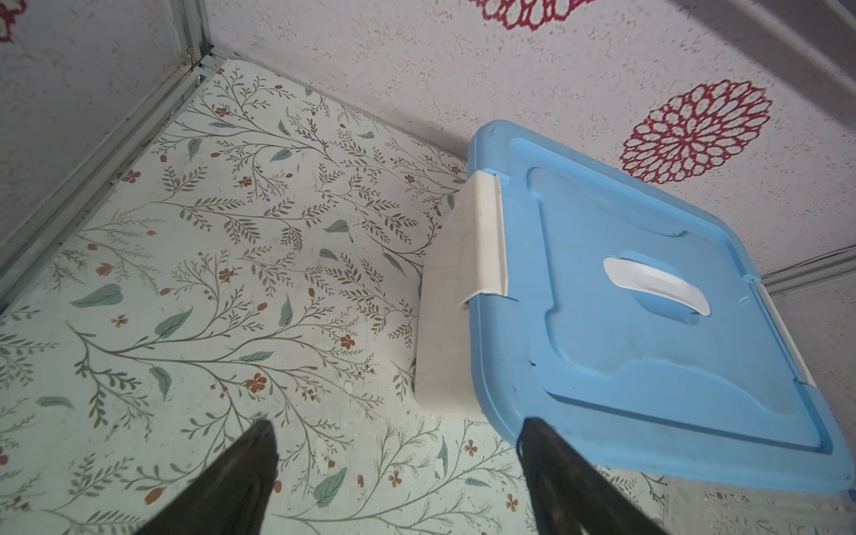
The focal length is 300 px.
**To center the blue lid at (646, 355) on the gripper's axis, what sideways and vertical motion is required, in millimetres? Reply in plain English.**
You'd move 168mm right and 54mm down.

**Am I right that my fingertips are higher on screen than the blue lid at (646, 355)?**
No.

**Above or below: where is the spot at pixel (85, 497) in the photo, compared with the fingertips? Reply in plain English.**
The spot at pixel (85, 497) appears below the fingertips in the photo.

